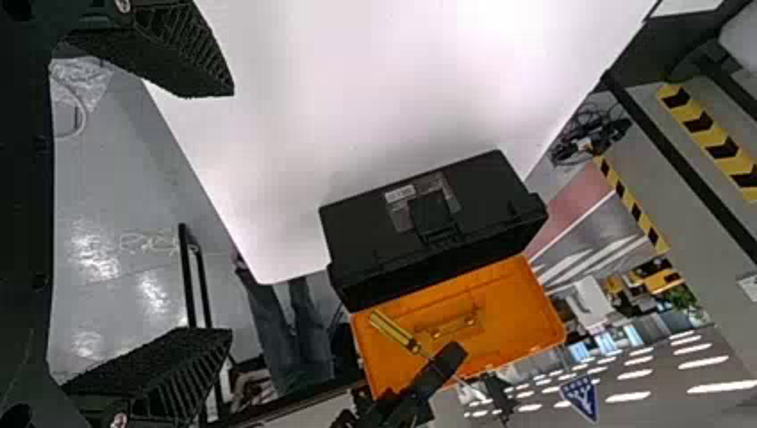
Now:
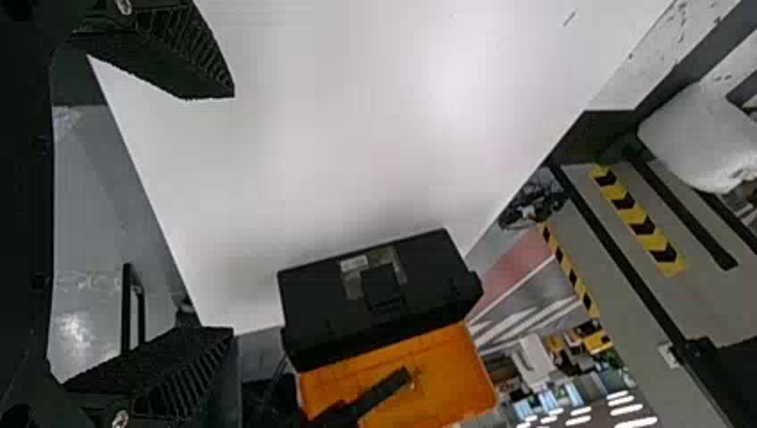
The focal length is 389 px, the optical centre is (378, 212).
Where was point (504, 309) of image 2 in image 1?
[558, 252]
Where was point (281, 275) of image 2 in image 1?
[322, 211]
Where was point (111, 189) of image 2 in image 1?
[155, 150]
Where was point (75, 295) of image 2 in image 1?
[141, 256]
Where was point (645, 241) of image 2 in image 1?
[725, 165]
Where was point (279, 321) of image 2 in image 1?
[326, 261]
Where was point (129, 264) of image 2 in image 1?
[183, 224]
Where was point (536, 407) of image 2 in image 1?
[593, 349]
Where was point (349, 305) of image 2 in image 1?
[397, 238]
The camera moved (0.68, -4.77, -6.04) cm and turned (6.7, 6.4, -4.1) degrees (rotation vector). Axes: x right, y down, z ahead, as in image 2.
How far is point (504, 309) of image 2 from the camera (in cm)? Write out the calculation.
In image 1: (558, 252)
Lens distortion: small
With the camera's turn undone = (558, 252) rotated by (-6.7, -6.4, 4.1) degrees = (506, 307)
Disparity in x = 506 - 504 = 2 px, too small to triangulate
Depth by eye: about 541.4 cm
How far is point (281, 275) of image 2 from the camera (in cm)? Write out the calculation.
In image 1: (322, 211)
Lens distortion: small
With the camera's turn undone = (322, 211) rotated by (-6.7, -6.4, 4.1) degrees = (275, 251)
Disparity in y = 251 - 275 = -24 px
Pixels from centre = 251 - 212 = 39 px
Depth = (focal length * move down - pixels from centre * move ahead) / disparity = (389 * (-4.77) - 39 * (-6.04)) / (-24) = (-1855.53 - (-235.56)) / (-24) = -1619.97 / (-24) = 67.5 cm
